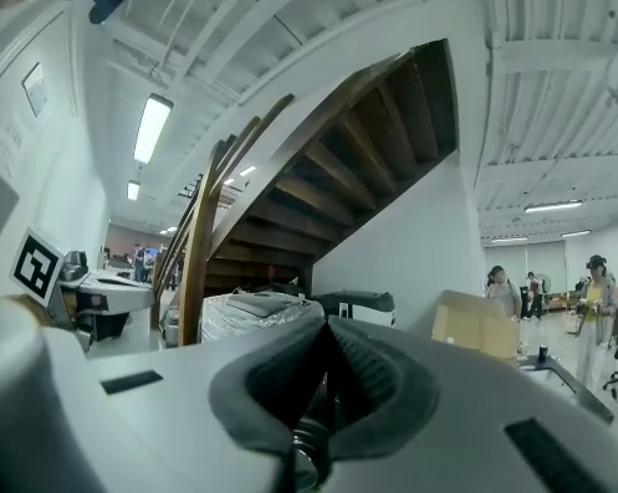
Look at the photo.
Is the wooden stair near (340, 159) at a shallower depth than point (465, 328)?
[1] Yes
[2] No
2
